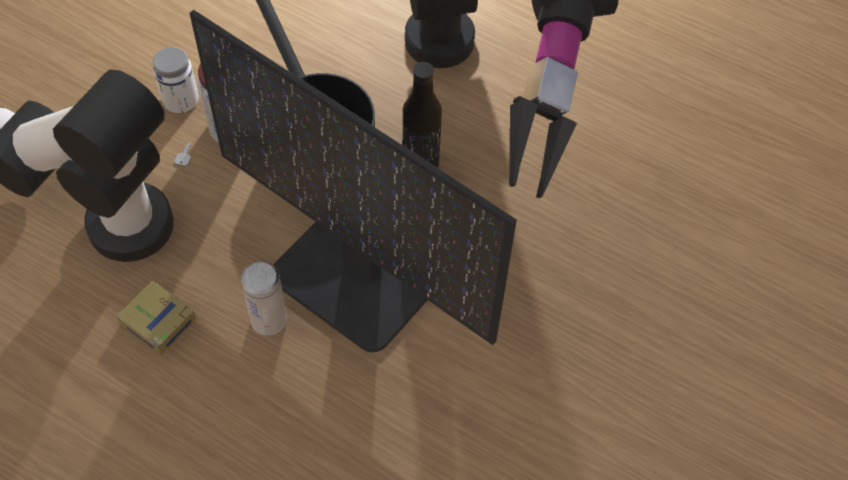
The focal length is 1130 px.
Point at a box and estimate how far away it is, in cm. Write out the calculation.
Location: (156, 317)
Edges: (133, 300), (180, 335)
Span in pixels = √((180 - 133)² + (335 - 300)²) = 59 px
True span ≈ 8.9 cm
Distance = focal length · true span / span in pixels = 1130 · 8.9 / 59 = 170.5 cm
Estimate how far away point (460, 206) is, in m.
1.331
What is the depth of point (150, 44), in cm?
194.7
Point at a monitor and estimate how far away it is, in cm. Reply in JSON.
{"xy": [355, 203], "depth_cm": 151.3}
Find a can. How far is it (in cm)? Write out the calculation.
Location: (264, 298)
Edges: (246, 303), (282, 294)
Span in pixels = √((282 - 246)² + (303 - 294)²) = 37 px
True span ≈ 5.1 cm
Distance = focal length · true span / span in pixels = 1130 · 5.1 / 37 = 155.8 cm
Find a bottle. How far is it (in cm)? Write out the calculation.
Location: (422, 116)
Edges: (402, 115), (441, 115)
Span in pixels = 441 - 402 = 39 px
True span ≈ 5.9 cm
Distance = focal length · true span / span in pixels = 1130 · 5.9 / 39 = 170.9 cm
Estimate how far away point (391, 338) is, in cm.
165.3
